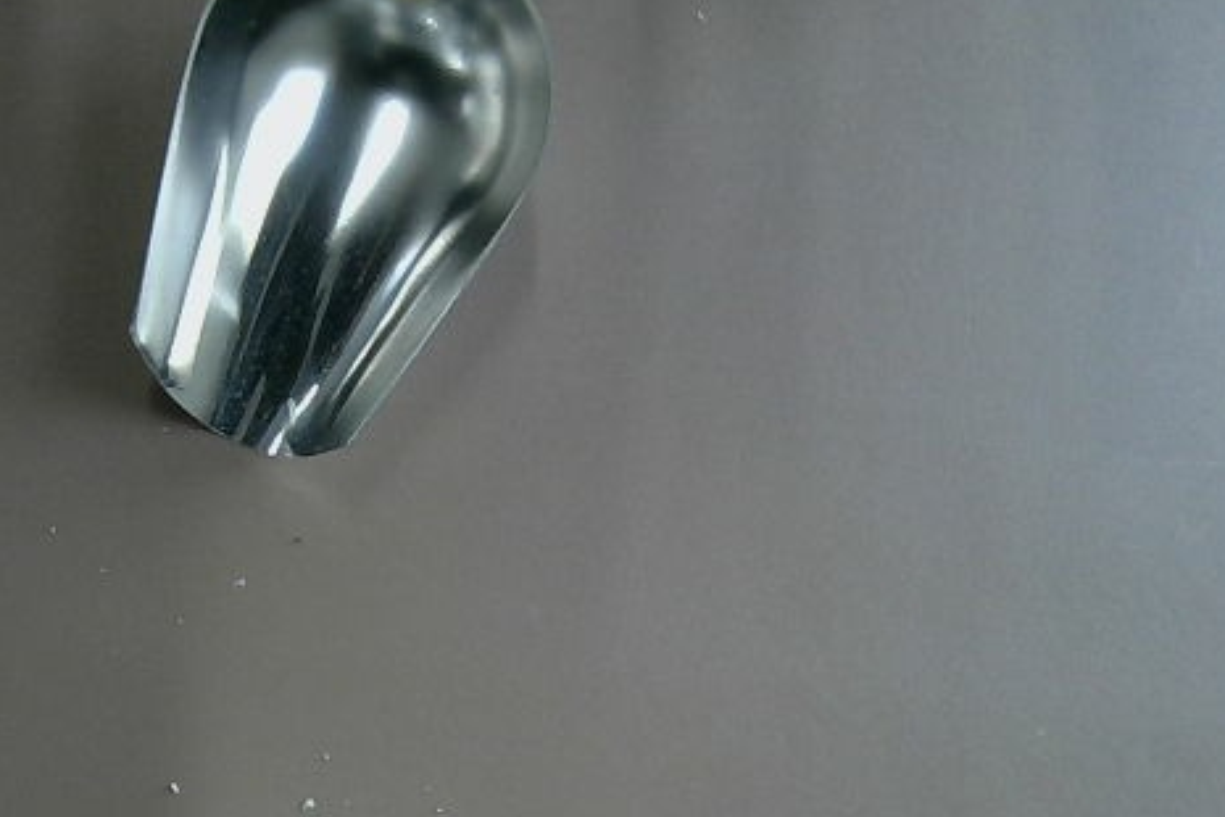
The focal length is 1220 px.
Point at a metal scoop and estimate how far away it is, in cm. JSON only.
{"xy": [367, 85], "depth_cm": 33.7}
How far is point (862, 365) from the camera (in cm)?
36.9
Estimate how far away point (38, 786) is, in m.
0.353
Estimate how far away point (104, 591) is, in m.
0.355
